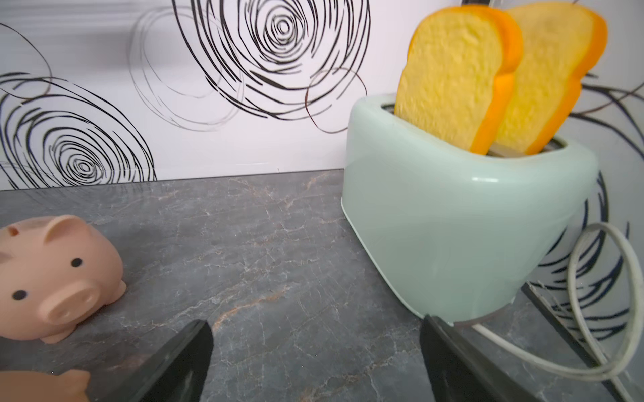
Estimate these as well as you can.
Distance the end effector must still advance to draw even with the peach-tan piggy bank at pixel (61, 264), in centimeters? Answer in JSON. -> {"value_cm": 9.2}
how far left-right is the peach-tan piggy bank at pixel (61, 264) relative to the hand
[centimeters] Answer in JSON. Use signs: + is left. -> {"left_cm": 23.2}
